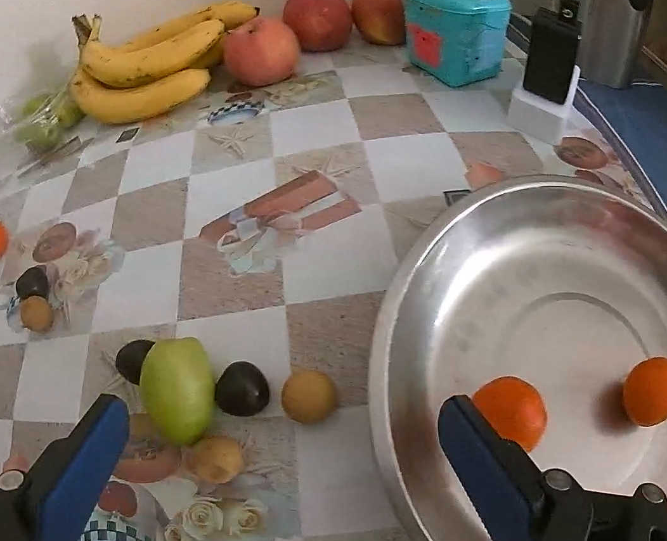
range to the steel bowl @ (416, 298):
182 mm
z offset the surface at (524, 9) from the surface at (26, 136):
80 mm
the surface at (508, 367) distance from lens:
181 mm
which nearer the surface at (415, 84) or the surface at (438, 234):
The surface at (438, 234)
